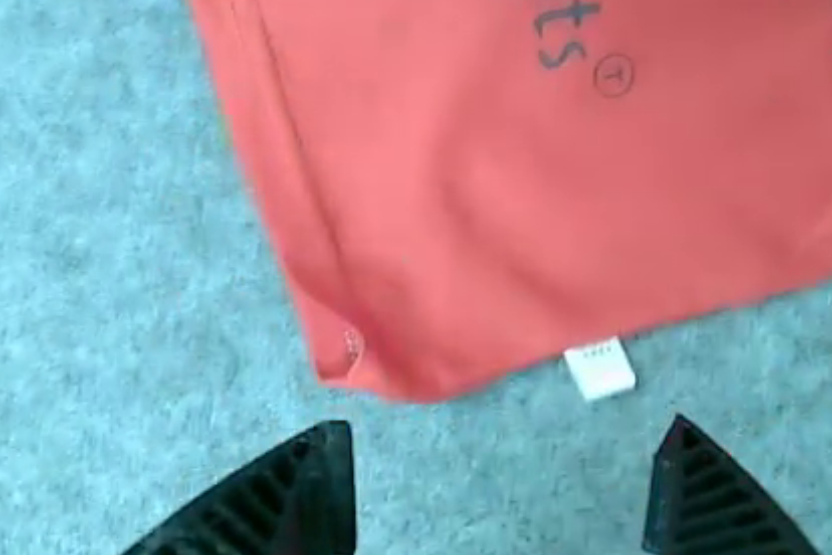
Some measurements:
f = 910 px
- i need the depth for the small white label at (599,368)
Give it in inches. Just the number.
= 10.1
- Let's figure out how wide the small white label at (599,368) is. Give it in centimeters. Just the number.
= 1.7
